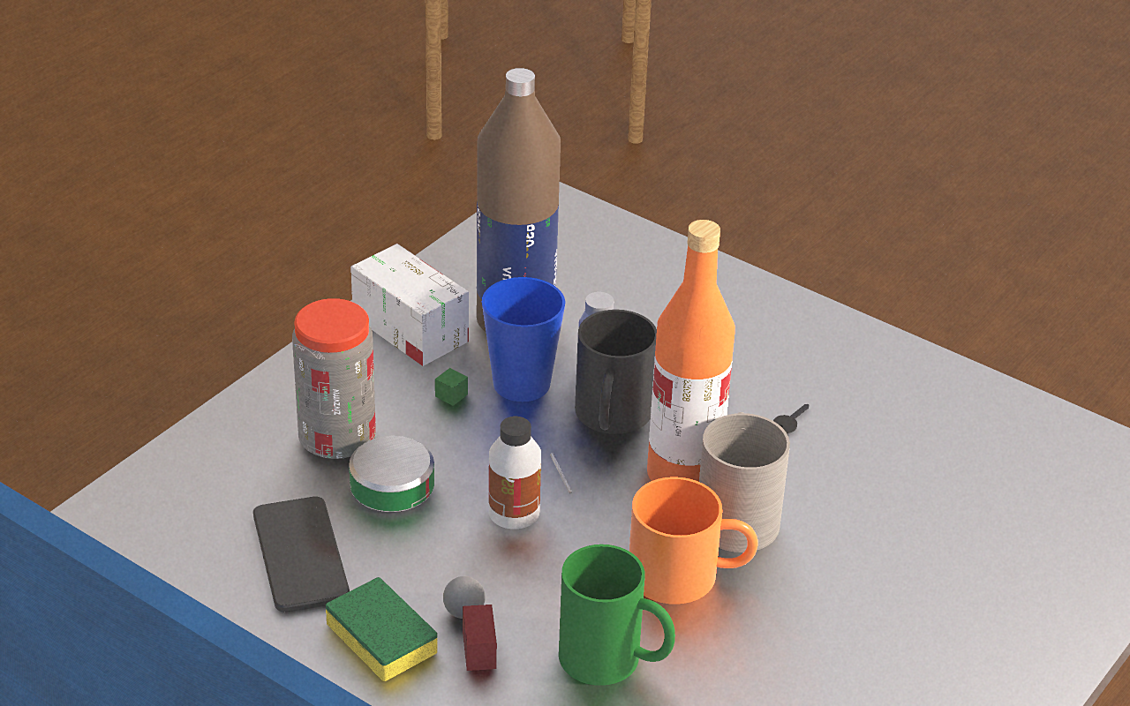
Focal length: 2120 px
Measured from the camera, the jar seen at <334, 378> is 7ft away.
Measured from the camera, the bottle seen at <516, 190> is 7ft away.
Measured from the camera, the ball seen at <463, 595> is 6ft away.
Measured from the camera, the spot at pixel <606, 209> is 8ft away.
Measured from the camera, the spot at pixel <322, 381> is 7ft away.
